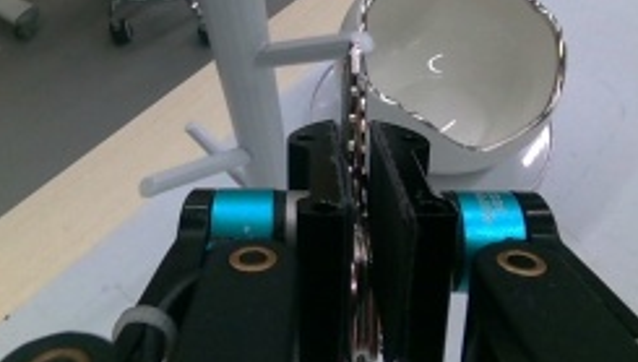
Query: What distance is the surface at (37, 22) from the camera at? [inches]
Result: 55.7
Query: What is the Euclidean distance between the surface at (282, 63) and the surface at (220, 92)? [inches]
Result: 11.0
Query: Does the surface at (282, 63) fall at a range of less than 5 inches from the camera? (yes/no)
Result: no
